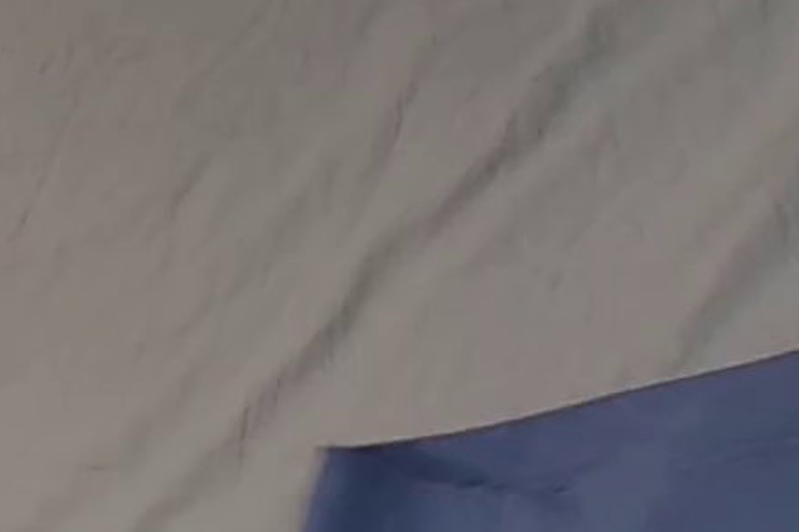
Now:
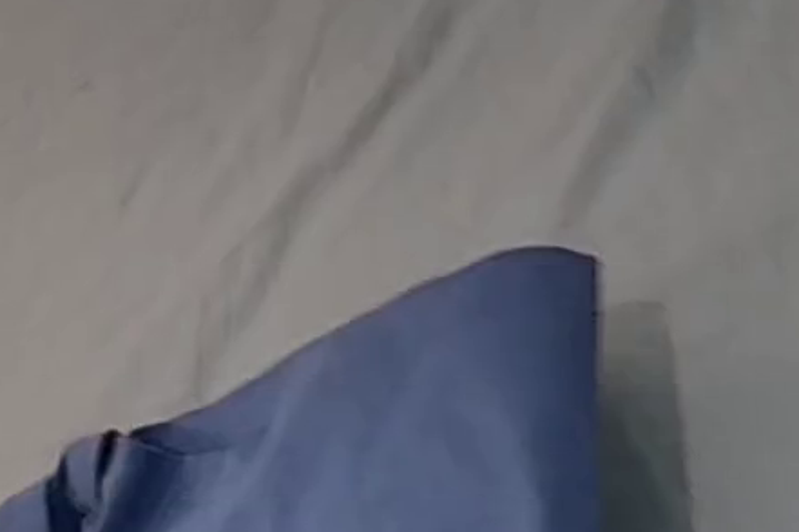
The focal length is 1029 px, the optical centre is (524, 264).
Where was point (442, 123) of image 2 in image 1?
[555, 211]
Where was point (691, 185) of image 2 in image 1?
out of view
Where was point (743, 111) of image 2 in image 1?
out of view
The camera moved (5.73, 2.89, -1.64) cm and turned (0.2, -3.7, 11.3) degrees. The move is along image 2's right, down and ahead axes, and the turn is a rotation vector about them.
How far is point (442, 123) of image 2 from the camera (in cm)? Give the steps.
Match in image 1: (555, 211)
Lens distortion: small
Without the rotation = (555, 211) rotated by (-0.2, 3.7, -11.3) degrees = (611, 203)
Disparity in x = 611 - 442 = 169 px
Pixels from centre = 611 - 524 = 87 px
Depth = (focal length × move right - pixels from centre × move ahead) / disparity = (1029 × 5.73 - 87 × (-1.64)) / 169 = (5896.17 - (-142.68)) / 169 = 6038.85 / 169 = 35.7 cm
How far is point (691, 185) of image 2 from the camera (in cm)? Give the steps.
Match in image 1: out of view, so can't triangulate
Estimated depth ≈ 29.4 cm
